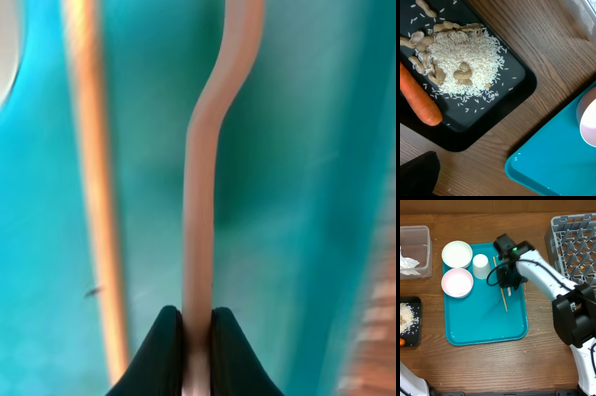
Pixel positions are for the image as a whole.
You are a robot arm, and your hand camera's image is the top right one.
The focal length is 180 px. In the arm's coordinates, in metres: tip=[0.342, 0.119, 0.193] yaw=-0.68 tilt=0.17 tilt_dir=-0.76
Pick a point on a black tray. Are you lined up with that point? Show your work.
Black tray: pixel (511, 93)
Going straight down, the gripper lands at: (502, 63)
Offset right in the picture ≈ 0.013 m
Offset up in the picture ≈ -0.053 m
Picture right, in the arm's axes = (cos(yaw), sin(yaw)) = (cos(-0.68), sin(-0.68)) = (0.778, -0.629)
Picture up, in the arm's axes = (-sin(yaw), cos(yaw)) = (0.629, 0.778)
Move = offset right × picture right + offset up × picture up = 0.013 × (0.778, -0.629) + (-0.053) × (0.629, 0.778) = (-0.023, -0.049) m
Target = tip + move = (0.342, 0.119) + (-0.023, -0.049) = (0.319, 0.070) m
Distance to move = √((-0.023)² + (-0.049)²) = 0.054 m
Lined up (within 0.02 m)? 0.054 ≥ 0.02, so no
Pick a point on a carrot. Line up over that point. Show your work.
Carrot: pixel (407, 82)
Going straight down, the gripper lands at: (502, 63)
Offset right in the picture ≈ -0.134 m
Offset up in the picture ≈ -0.019 m
Picture right, in the arm's axes = (cos(yaw), sin(yaw)) = (cos(-0.68), sin(-0.68)) = (0.778, -0.629)
Picture up, in the arm's axes = (-sin(yaw), cos(yaw)) = (0.629, 0.778)
Move = offset right × picture right + offset up × picture up = -0.134 × (0.778, -0.629) + (-0.019) × (0.629, 0.778) = (-0.116, 0.070) m
Target = tip + move = (0.342, 0.119) + (-0.116, 0.070) = (0.226, 0.189) m
Distance to move = √((-0.116)² + 0.070²) = 0.135 m
Lined up already (within 0.02 m)? 0.135 ≥ 0.02, so no
